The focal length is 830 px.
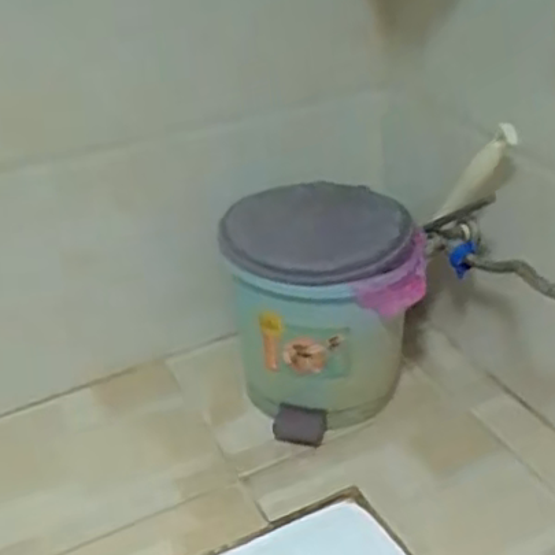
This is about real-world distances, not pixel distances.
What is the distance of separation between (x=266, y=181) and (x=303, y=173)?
57mm

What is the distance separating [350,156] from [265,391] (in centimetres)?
37.7

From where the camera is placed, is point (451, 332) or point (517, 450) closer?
point (517, 450)

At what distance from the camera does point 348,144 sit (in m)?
1.194

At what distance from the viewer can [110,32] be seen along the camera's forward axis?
1.006 m

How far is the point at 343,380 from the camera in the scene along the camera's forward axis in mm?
985

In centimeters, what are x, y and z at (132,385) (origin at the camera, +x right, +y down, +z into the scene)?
(-19.6, 14.6, 113.2)

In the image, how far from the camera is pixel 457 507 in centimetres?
93.4

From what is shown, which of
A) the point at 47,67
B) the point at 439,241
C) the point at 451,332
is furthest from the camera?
the point at 451,332

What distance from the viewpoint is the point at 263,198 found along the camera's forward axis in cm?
105.1

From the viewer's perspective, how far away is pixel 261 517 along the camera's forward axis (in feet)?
3.023

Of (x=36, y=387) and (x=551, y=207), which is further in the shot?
(x=36, y=387)

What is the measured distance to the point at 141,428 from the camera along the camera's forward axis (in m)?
1.052

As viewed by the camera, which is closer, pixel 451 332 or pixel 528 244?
pixel 528 244

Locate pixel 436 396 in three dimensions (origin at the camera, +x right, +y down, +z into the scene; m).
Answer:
(0.207, 0.155, 1.072)

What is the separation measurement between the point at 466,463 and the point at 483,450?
0.106 ft

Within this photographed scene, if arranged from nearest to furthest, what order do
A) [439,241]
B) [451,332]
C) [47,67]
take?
[47,67]
[439,241]
[451,332]

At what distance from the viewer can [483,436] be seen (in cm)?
102.3

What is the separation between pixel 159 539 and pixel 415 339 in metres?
0.497

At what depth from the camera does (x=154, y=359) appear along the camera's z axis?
1149mm

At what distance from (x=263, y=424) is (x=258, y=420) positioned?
1.3cm

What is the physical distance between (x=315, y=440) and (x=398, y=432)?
10.6 cm

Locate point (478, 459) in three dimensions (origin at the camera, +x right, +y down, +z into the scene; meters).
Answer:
(0.245, 0.222, 0.995)
